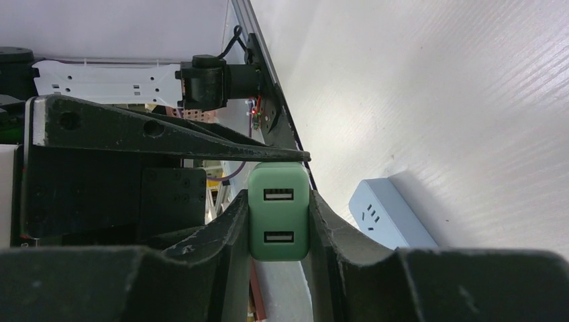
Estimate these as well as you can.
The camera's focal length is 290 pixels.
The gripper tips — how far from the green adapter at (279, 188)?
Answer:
3.1 cm
